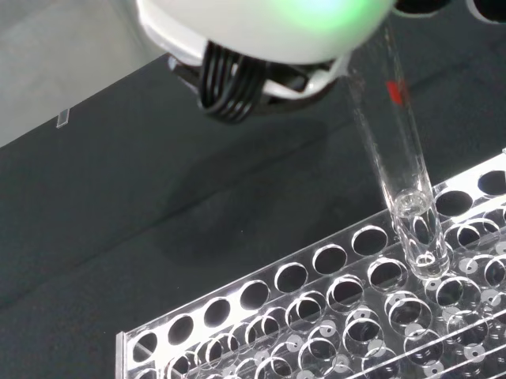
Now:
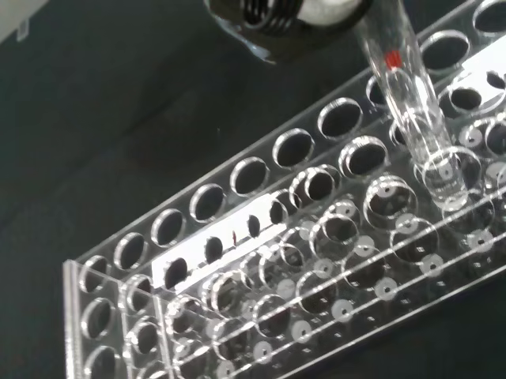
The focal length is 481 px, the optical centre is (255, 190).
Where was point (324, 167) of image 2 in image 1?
[353, 277]
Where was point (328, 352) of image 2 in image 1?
out of view
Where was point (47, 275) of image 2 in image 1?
[67, 348]
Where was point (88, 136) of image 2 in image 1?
[120, 221]
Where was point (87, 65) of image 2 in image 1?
[124, 158]
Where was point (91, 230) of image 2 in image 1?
[116, 309]
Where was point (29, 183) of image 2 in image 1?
[56, 258]
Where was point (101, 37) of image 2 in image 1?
[140, 136]
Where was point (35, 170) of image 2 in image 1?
[64, 247]
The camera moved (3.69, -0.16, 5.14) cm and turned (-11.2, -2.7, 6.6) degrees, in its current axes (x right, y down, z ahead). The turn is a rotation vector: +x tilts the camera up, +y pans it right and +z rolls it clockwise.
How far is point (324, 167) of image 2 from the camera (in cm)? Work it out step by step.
In image 1: (353, 277)
Lens distortion: small
With the camera's turn undone = (353, 277) rotated by (11.2, 2.7, -6.6) degrees = (379, 170)
Parallax in x = 379 - 324 = 55 px
Pixels from centre = 379 - 255 = 124 px
Depth = (focal length × move right - pixels from centre × move ahead) / parallax = (481 × 3.69 - 124 × 5.14) / 55 = (1774.89 - 637.36) / 55 = 1137.53 / 55 = 20.7 cm
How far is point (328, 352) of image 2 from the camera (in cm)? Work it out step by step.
In image 1: out of view, so can't triangulate
Depth by eye ≈ 23.7 cm
